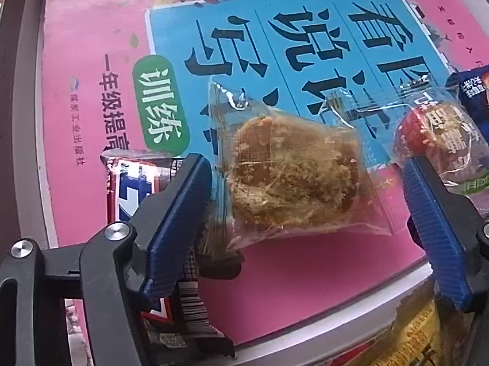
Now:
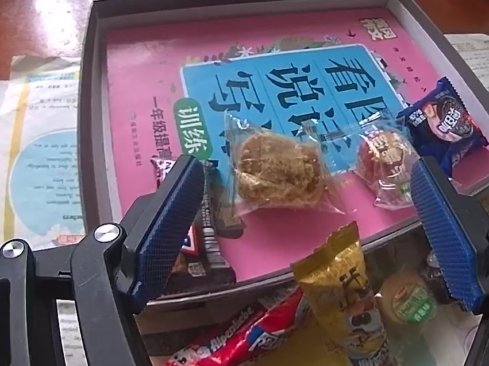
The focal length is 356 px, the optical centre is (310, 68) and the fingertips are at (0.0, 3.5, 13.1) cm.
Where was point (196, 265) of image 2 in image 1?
[171, 335]
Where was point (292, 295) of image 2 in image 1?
out of view
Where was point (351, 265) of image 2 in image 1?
[424, 342]
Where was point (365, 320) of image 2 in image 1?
out of view
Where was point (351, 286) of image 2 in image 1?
out of view
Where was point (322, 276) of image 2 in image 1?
out of view
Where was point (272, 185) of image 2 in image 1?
[289, 205]
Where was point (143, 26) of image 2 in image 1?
out of view
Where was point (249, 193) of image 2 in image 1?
[250, 216]
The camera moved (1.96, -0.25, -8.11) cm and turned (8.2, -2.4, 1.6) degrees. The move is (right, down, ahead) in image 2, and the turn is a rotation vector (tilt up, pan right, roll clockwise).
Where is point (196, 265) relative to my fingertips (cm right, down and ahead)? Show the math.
In image 1: (171, 335)
Lens distortion: too large to triangulate
Depth ≈ 15.2 cm
Right of the camera ≈ -5.7 cm
Down from the camera ≈ 9.9 cm
Offset = (right, down, depth) - fingertips = (-5.7, 9.9, 15.2) - (0.0, 3.5, 13.1) = (-5.7, 6.4, 2.1) cm
Between the fingers? no
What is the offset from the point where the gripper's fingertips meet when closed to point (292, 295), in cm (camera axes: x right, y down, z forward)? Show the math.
In image 1: out of view, so can't triangulate
Depth ≈ 14.9 cm
Right of the camera ≈ -0.9 cm
Down from the camera ≈ 11.2 cm
Offset = (right, down, depth) - fingertips = (-0.9, 11.2, 14.9) - (0.0, 3.5, 13.1) = (-0.9, 7.7, 1.8) cm
Between the fingers? no
